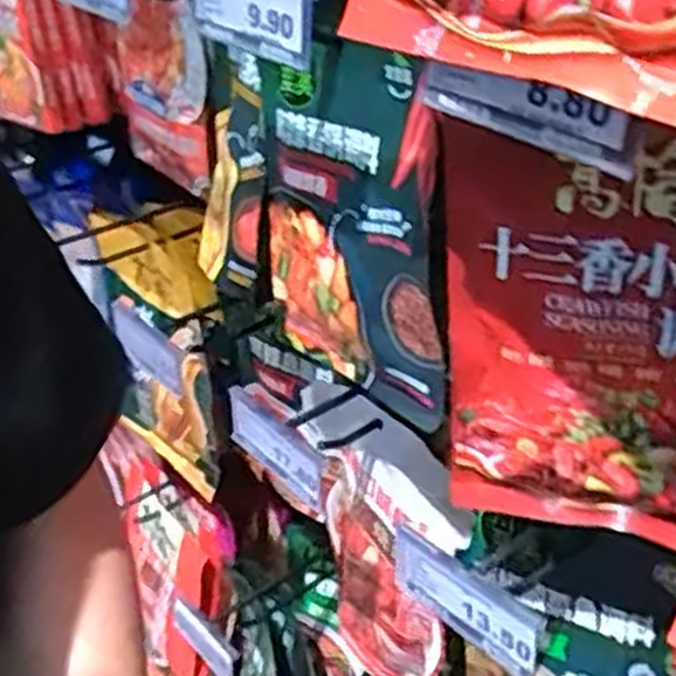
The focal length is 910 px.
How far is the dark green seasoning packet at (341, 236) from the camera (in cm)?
55.6
